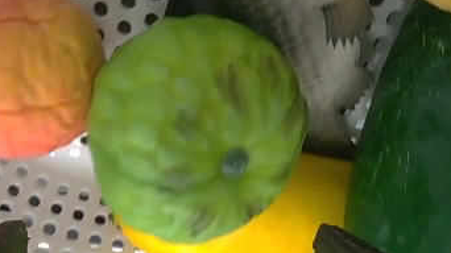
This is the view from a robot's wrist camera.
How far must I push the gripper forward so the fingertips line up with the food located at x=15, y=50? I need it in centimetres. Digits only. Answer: 5.8
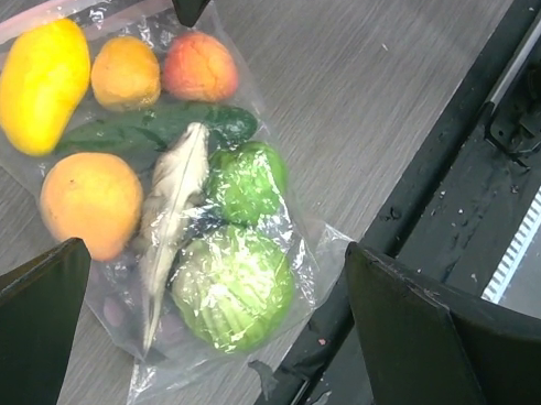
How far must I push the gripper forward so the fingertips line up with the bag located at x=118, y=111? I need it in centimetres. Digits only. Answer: 20.4
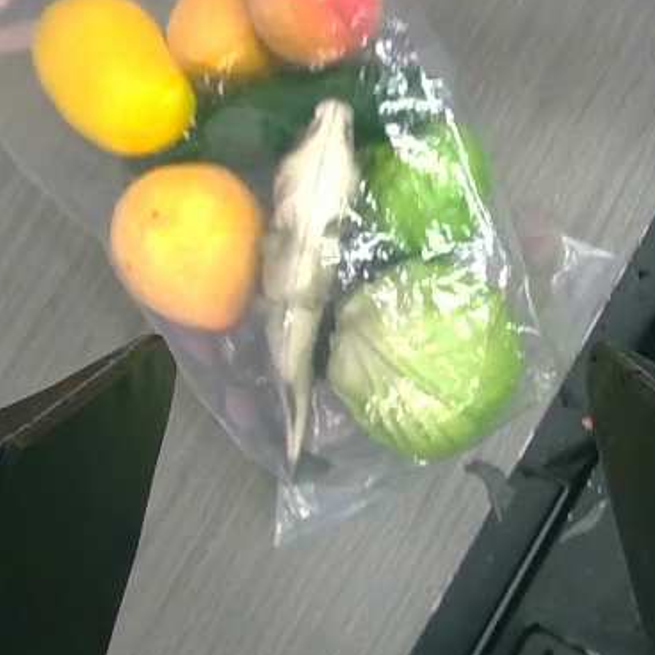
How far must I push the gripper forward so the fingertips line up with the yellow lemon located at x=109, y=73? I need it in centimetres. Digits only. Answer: 19.2
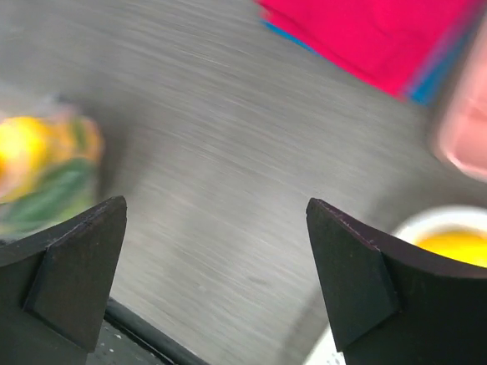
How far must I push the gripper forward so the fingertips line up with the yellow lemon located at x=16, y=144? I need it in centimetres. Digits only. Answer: 14.0
